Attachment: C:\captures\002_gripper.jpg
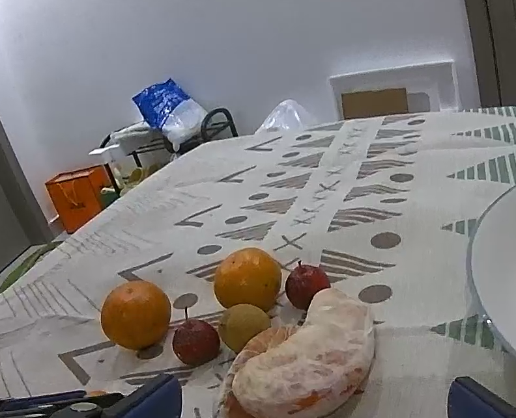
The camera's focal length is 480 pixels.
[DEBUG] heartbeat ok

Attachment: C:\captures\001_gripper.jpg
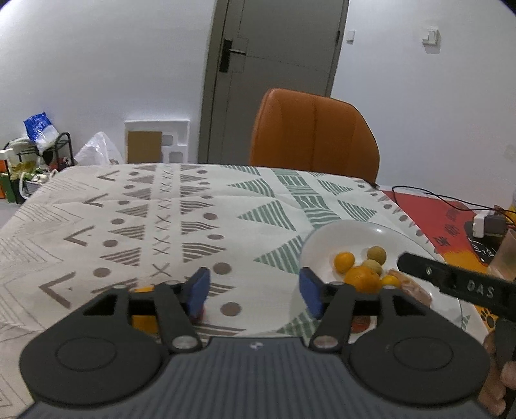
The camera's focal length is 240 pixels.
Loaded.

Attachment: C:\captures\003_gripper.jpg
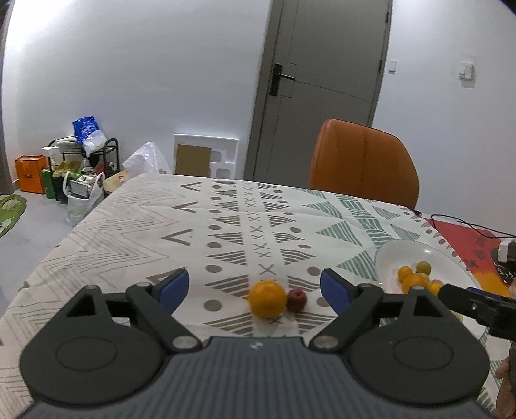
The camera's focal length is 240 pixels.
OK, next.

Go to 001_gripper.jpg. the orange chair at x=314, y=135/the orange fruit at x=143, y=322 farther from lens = the orange chair
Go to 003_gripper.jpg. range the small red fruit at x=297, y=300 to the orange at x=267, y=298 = 3.8 cm
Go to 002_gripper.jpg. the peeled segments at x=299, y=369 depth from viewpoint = 19.2 cm
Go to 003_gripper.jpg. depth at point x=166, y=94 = 142.1 cm
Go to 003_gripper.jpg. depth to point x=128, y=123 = 148.9 cm
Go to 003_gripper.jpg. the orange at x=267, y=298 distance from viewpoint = 21.7 cm
